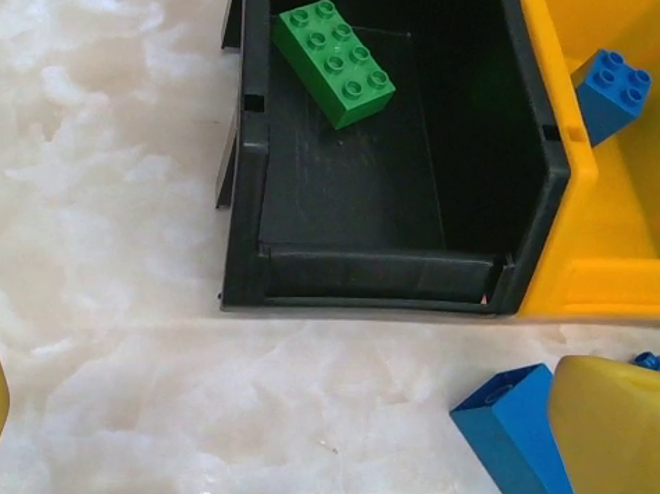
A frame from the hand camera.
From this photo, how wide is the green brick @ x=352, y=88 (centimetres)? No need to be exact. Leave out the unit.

3

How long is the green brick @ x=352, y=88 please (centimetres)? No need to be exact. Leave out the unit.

7

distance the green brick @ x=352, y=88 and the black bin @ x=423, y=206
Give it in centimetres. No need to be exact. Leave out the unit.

7

